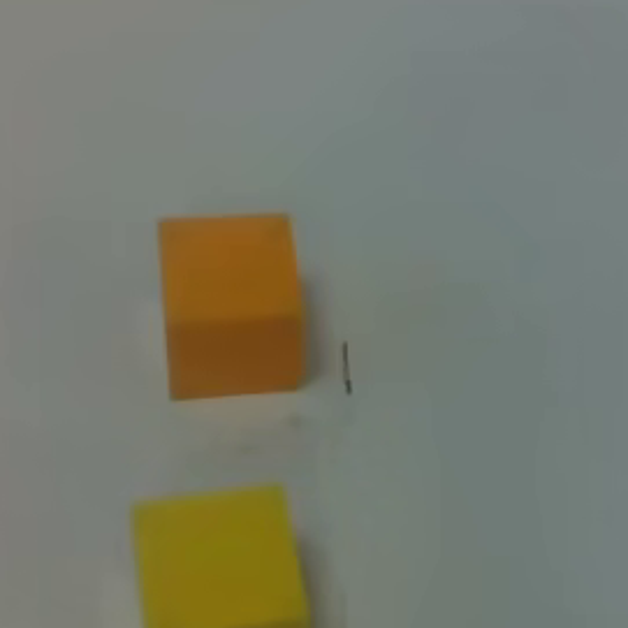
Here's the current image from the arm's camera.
Which one is closer to the lens, the orange cube at (230,302) or the yellow cube at (218,592), in this image? Tell me briefly.
The yellow cube.

From this photo, how wide is the orange cube at (230,302)? [millimeters] Tell me briefly.
About 41 mm across.

Calculate the distance from the yellow cube at (218,592) to the orange cube at (230,302). [millimeters] Tell me briefly.
I'd say 95 mm.

